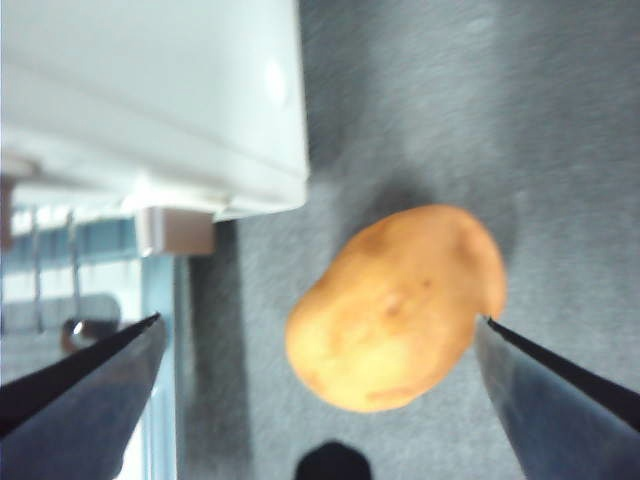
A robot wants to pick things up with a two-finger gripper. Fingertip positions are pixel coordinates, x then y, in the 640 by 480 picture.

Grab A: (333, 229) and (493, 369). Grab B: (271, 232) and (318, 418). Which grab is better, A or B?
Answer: A

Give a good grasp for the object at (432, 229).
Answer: [[328, 239], [481, 377]]

